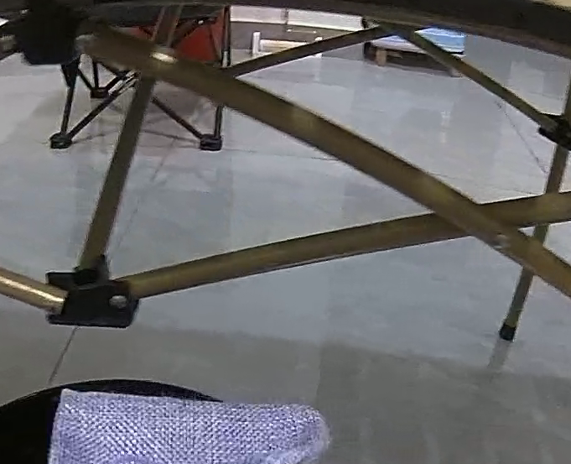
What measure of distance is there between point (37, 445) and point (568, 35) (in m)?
0.321

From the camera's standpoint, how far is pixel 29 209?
1.011m

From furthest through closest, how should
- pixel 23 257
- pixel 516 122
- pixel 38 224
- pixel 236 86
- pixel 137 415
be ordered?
pixel 516 122
pixel 38 224
pixel 23 257
pixel 236 86
pixel 137 415

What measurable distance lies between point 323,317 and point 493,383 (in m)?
0.239

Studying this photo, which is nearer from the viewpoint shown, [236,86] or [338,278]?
[236,86]

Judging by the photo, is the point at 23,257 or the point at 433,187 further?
the point at 23,257

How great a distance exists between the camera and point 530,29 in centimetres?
17.3

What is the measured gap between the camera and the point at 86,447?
0.111 meters

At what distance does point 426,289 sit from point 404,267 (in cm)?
5.9

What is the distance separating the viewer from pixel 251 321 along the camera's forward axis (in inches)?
31.41

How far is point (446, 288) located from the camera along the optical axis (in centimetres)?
90.2

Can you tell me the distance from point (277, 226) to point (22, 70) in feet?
3.781

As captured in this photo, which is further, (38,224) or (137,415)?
(38,224)

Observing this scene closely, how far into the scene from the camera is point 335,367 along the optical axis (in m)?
0.737

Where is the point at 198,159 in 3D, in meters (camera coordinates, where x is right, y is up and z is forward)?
(-0.163, 0.141, 1.191)

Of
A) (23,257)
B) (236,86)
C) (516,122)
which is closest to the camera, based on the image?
(236,86)

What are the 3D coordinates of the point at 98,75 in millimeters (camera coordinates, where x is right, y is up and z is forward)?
(-455, 418, 1521)

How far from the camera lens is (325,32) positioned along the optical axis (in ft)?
6.084

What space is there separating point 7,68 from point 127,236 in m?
1.112

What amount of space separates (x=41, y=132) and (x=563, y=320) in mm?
1094

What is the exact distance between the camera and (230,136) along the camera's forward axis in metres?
1.301

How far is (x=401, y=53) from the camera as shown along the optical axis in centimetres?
188.4

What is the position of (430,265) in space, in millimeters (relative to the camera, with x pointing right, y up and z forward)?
(224, -44, 948)
